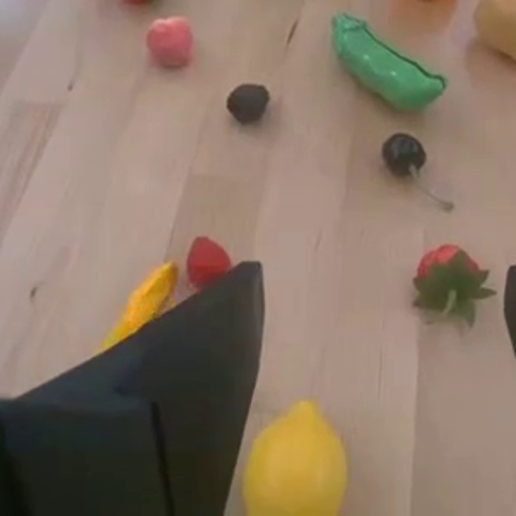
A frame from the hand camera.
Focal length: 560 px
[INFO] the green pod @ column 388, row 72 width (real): 2.7 cm.
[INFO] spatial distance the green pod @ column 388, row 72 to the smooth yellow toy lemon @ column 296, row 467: 22.7 cm.
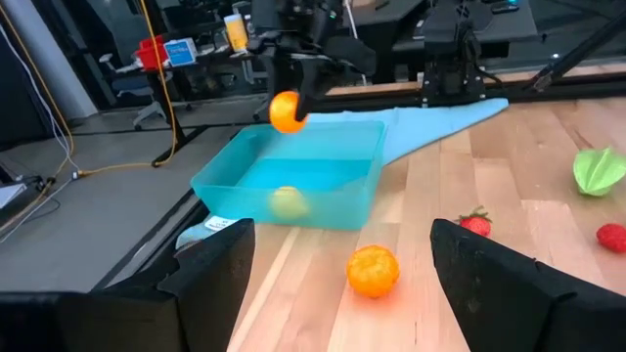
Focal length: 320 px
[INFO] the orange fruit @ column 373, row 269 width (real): 4.8 cm.
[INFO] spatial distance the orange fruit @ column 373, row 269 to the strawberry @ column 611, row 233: 23.2 cm.
